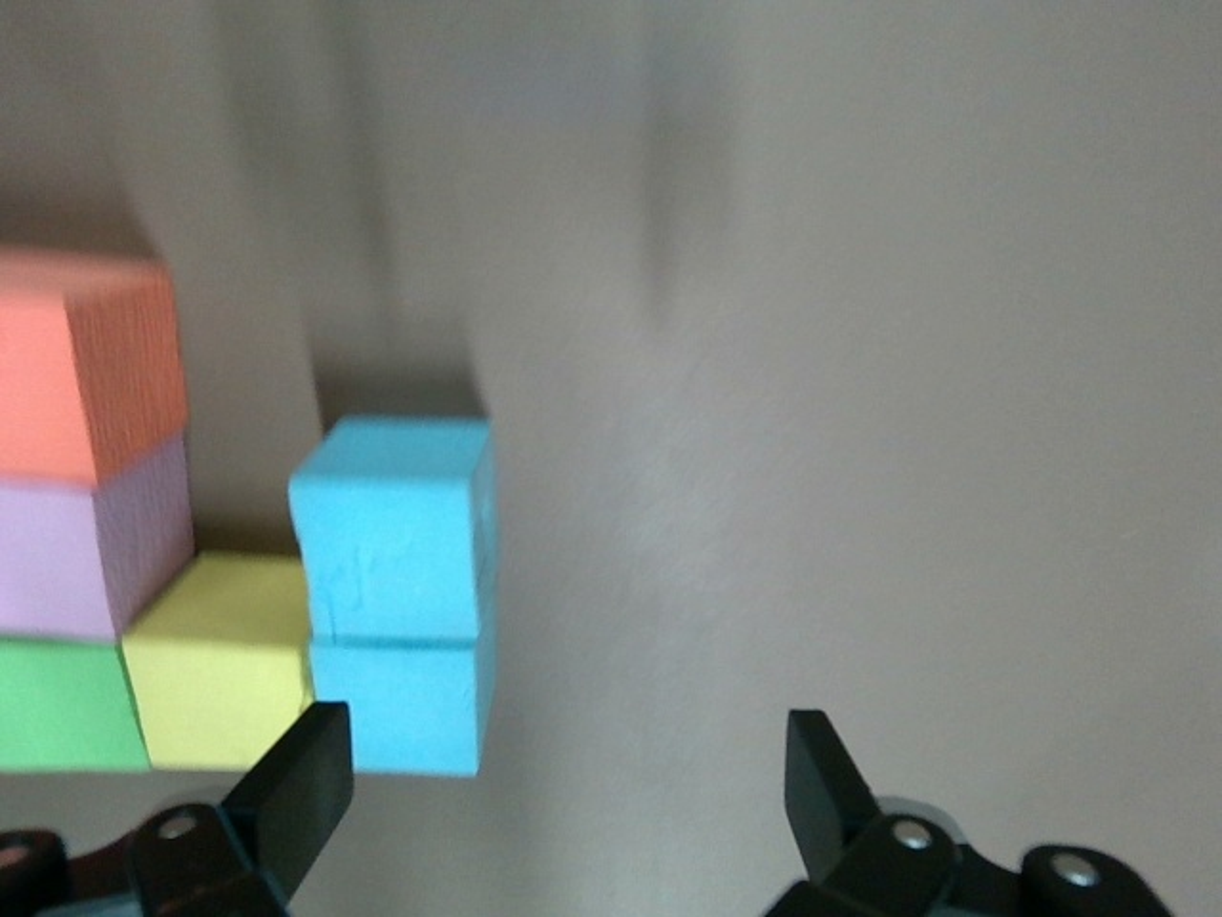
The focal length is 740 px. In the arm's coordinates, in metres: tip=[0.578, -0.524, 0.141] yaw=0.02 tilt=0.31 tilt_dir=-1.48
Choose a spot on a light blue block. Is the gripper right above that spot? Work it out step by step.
Light blue block: at (392, 501)
Where the gripper would land: (582, 480)
Gap right in the image: about -0.059 m
Gap up in the image: about 0.021 m (as if seen from straight overhead; perspective puts the point's pixel below the landing spot)
Image right, in the arm's axes = (cos(yaw), sin(yaw)) = (cos(0.02), sin(0.02)) = (1.000, 0.020)
Image up, in the arm's axes = (-sin(yaw), cos(yaw)) = (-0.020, 1.000)
Move = gap right * image right + gap up * image up = -0.059 * (1.000, 0.020) + 0.021 * (-0.020, 1.000) = (-0.059, 0.020) m
Target = tip + move = (0.578, -0.524) + (-0.059, 0.020) = (0.519, -0.504) m
Length of the move = sqrt((-0.059)^2 + 0.020^2) = 0.062 m
Lined up (within 0.02 m)? 0.062 >= 0.02, so no
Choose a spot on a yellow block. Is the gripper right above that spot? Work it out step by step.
Yellow block: at (218, 669)
Where the gripper would land: (582, 480)
Gap right in the image: about -0.129 m
Gap up in the image: about -0.043 m
Image right, in the arm's axes = (cos(yaw), sin(yaw)) = (cos(0.02), sin(0.02)) = (1.000, 0.020)
Image up, in the arm's axes = (-sin(yaw), cos(yaw)) = (-0.020, 1.000)
Move = gap right * image right + gap up * image up = -0.129 * (1.000, 0.020) + (-0.043) * (-0.020, 1.000) = (-0.128, -0.046) m
Target = tip + move = (0.578, -0.524) + (-0.128, -0.046) = (0.450, -0.570) m
Length of the move = sqrt((-0.128)^2 + (-0.046)^2) = 0.136 m
Lined up (within 0.02 m)? 0.136 >= 0.02, so no
